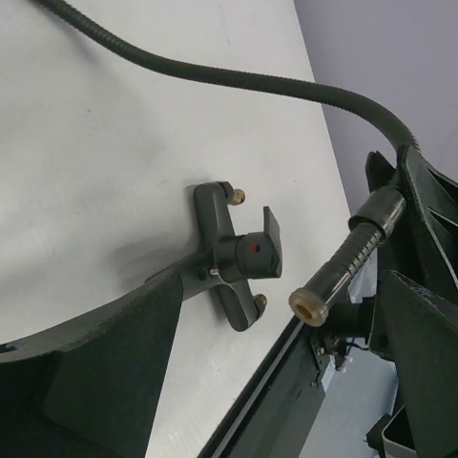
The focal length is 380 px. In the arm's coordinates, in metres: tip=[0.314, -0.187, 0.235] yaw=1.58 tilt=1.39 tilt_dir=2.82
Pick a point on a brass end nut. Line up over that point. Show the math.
Brass end nut: at (307, 305)
Spot straight below the gripper: (0, 308)
Error right in the picture ≈ 0.010 m
Error up in the picture ≈ -0.010 m
Picture right, in the arm's axes = (cos(yaw), sin(yaw)) = (cos(1.58), sin(1.58)) = (-0.009, 1.000)
Picture up, in the arm's axes = (-sin(yaw), cos(yaw)) = (-1.000, -0.009)
Move = error right × picture right + error up × picture up = 0.010 × (-0.009, 1.000) + (-0.010) × (-1.000, -0.009) = (0.010, 0.010) m
New position = tip + move = (0.314, -0.187) + (0.010, 0.010) = (0.324, -0.177) m
Length of the move = √(0.010² + 0.010²) = 0.014 m
Lined up to begin with (within 0.02 m)? 0.014 < 0.02, so yes
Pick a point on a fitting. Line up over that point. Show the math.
Fitting: at (235, 253)
Spot straight below the gripper: (0, 308)
Error right in the picture ≈ 0.173 m
Error up in the picture ≈ 0.070 m
Picture right, in the arm's axes = (cos(yaw), sin(yaw)) = (cos(1.58), sin(1.58)) = (-0.009, 1.000)
Picture up, in the arm's axes = (-sin(yaw), cos(yaw)) = (-1.000, -0.009)
Move = error right × picture right + error up × picture up = 0.173 × (-0.009, 1.000) + 0.070 × (-1.000, -0.009) = (-0.072, 0.172) m
New position = tip + move = (0.314, -0.187) + (-0.072, 0.172) = (0.242, -0.015) m
Length of the move = √((-0.072)² + 0.172²) = 0.186 m
Lined up to begin with (within 0.02 m)? 0.186 ≥ 0.02, so no
